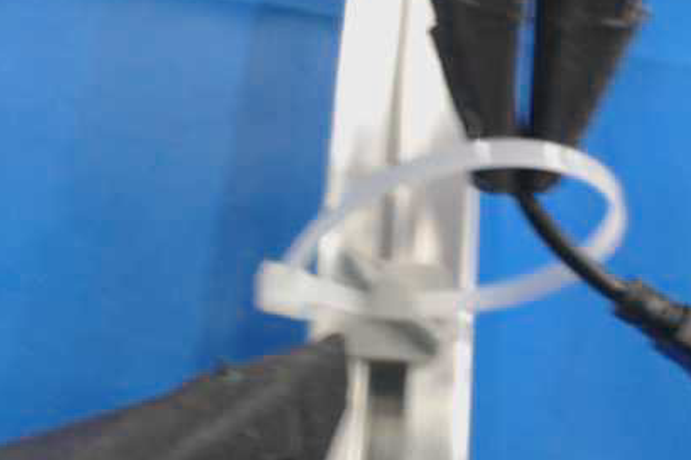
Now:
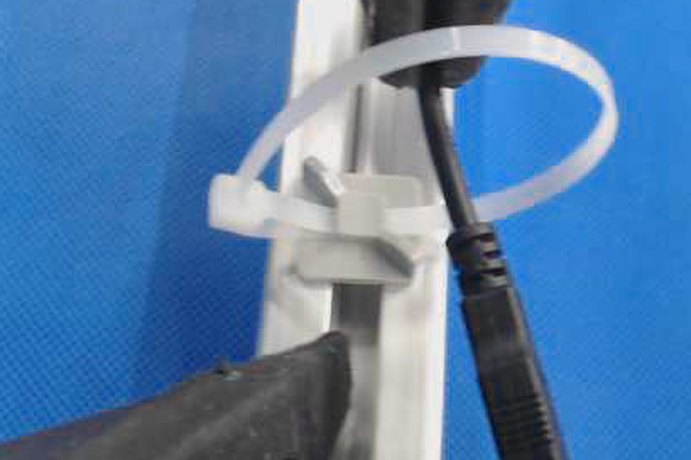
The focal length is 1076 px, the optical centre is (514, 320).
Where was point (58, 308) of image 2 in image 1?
[113, 387]
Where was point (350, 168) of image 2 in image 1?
[383, 257]
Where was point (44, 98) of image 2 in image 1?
[103, 194]
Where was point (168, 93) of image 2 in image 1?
[215, 189]
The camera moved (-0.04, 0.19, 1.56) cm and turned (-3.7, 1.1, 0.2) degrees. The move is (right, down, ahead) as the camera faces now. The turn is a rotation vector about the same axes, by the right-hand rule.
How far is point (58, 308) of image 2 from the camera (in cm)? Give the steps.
Match in image 1: (113, 387)
Lens distortion: small
With the camera's turn undone = (113, 387) rotated by (3.7, -1.1, -0.2) degrees = (90, 319)
Disparity in x = 90 - 58 = 32 px
Pixels from centre = 90 - 514 = -424 px
Depth = (focal length * move right - pixels from centre * move ahead) / disparity = (1076 * (-0.04) - (-424) * 1.56) / 32 = (-43.04 - (-661.44)) / 32 = 618.4 / 32 = 19.3 cm
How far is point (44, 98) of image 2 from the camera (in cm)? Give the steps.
Match in image 1: (103, 194)
Lens distortion: small
With the camera's turn undone = (103, 194) rotated by (3.7, -1.1, -0.2) degrees = (74, 123)
Disparity in x = 74 - 44 = 30 px
Pixels from centre = 74 - 514 = -440 px
Depth = (focal length * move right - pixels from centre * move ahead) / disparity = (1076 * (-0.04) - (-440) * 1.56) / 30 = (-43.04 - (-686.4)) / 30 = 643.36 / 30 = 21.4 cm
